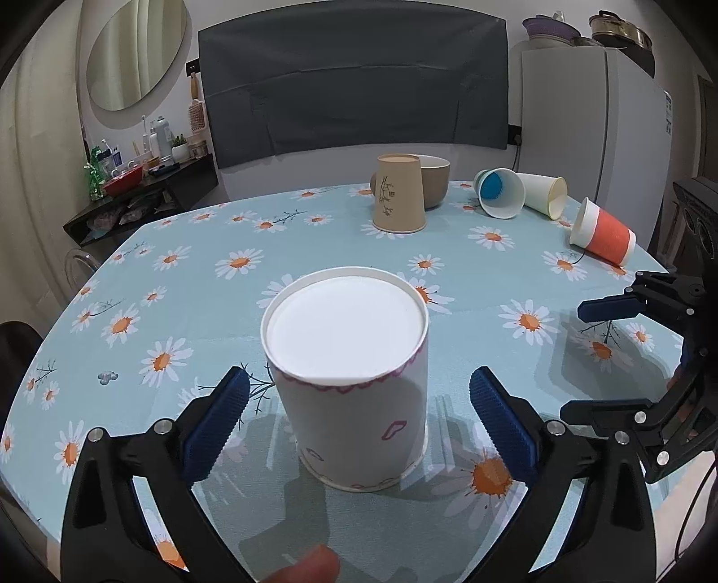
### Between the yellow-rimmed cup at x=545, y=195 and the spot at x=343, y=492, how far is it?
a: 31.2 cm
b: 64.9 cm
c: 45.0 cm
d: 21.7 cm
c

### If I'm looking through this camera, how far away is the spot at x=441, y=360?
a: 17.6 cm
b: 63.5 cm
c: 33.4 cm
a

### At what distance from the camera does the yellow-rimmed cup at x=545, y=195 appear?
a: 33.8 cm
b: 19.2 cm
a

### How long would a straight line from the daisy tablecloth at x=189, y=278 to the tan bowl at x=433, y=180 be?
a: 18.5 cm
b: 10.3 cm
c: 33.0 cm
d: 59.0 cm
c

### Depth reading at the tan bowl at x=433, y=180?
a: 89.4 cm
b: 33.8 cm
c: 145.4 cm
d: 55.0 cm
b

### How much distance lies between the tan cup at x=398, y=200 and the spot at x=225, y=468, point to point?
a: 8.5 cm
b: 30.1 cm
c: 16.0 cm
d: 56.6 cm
b

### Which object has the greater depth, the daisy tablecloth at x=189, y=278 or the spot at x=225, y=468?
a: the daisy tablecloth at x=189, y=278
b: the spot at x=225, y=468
a

